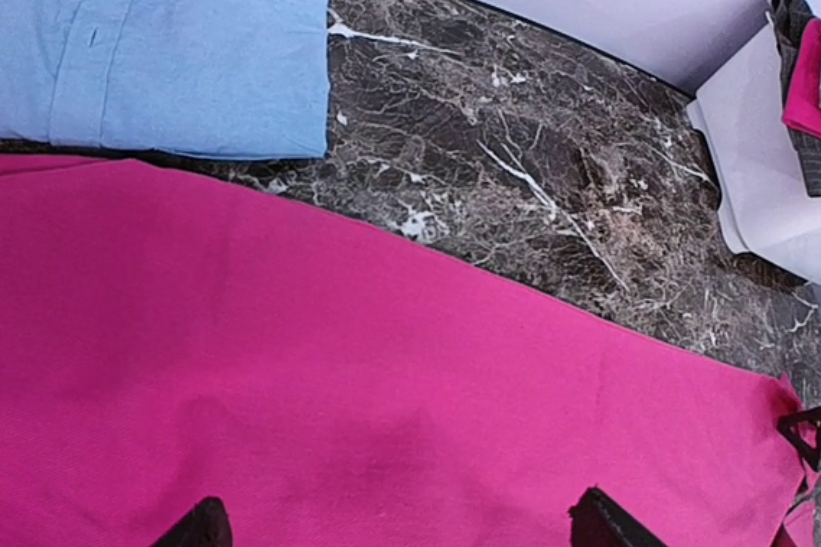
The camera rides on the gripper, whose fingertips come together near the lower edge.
Operator: distance gripper fingertips→the magenta cloth @ <168, 338>? A rough figure will do.
Robot: 16 centimetres
